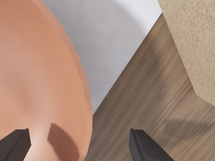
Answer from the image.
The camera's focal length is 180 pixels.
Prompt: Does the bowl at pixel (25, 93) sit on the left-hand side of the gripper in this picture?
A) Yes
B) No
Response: A

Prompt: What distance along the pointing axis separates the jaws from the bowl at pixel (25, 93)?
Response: 20 millimeters

